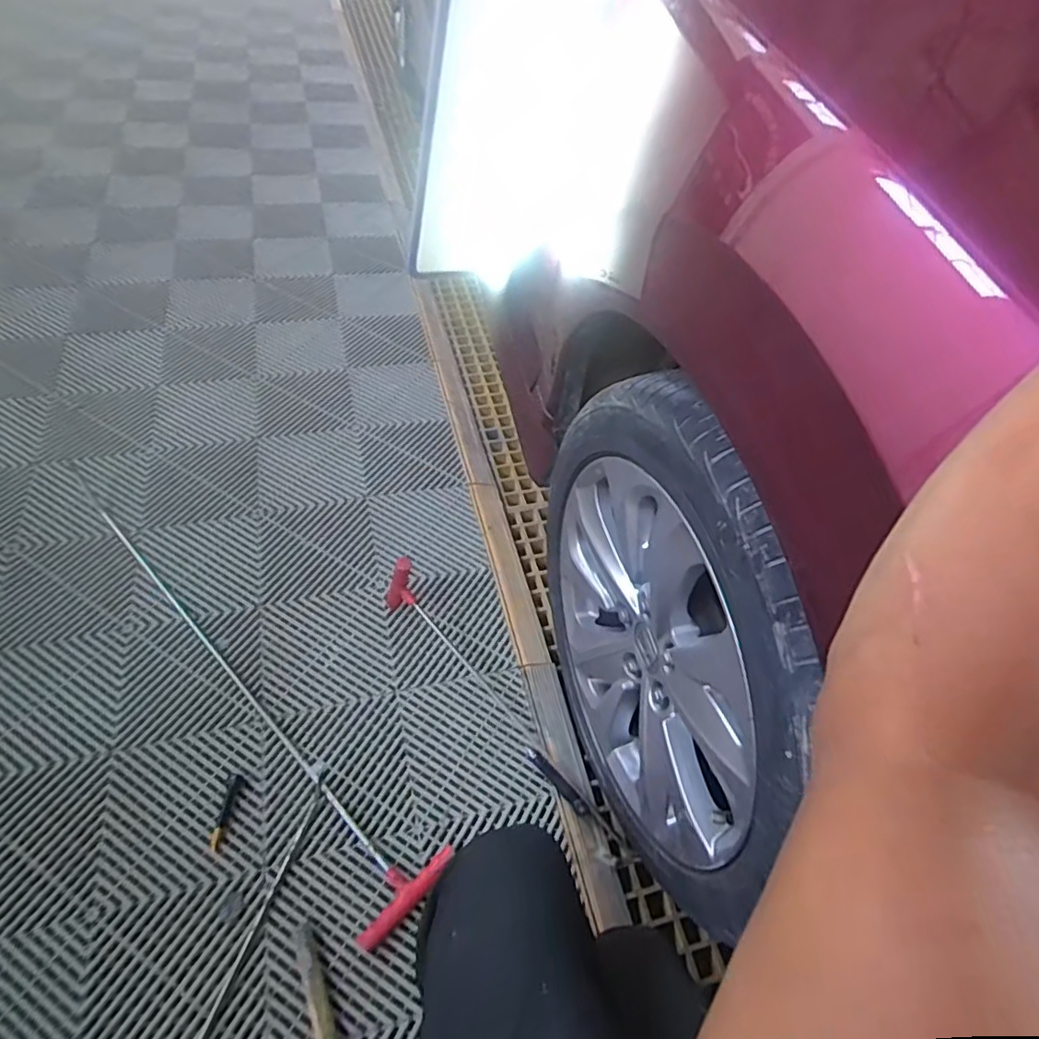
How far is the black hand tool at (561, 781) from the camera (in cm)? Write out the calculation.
Edges: (525, 748), (589, 814)
Real size across the line of sight ≈ 13.6 cm
Apparent size = √((589 − 525)² + (814 − 748)²) = 92 px
Focal length ≈ 610 px
Depth = focal length × real size ÷ apparent size = 610 × 13.6 ÷ 92 = 90.2 cm
